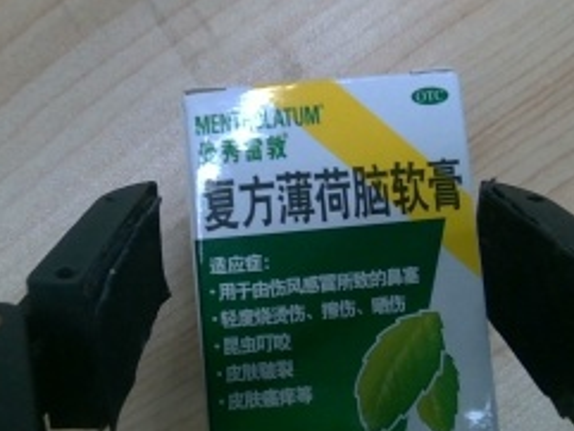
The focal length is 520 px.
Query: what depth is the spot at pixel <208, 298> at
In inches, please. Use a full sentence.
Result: The z-distance from the camera to the spot at pixel <208, 298> is 3.1 in.
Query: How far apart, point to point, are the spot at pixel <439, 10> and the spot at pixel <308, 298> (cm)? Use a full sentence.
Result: The real-world distance between the spot at pixel <439, 10> and the spot at pixel <308, 298> is approximately 9.1 cm.
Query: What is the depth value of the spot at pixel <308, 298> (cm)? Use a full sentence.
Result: The spot at pixel <308, 298> lies at roughly 8.0 cm from the camera.
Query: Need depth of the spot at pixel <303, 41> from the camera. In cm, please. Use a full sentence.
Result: In camera coordinates, the spot at pixel <303, 41> has a depth of 13.0 cm.
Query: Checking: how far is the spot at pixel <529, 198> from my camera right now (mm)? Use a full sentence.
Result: The spot at pixel <529, 198> has a depth from the camera of 88 mm.
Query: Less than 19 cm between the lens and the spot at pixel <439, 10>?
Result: Yes
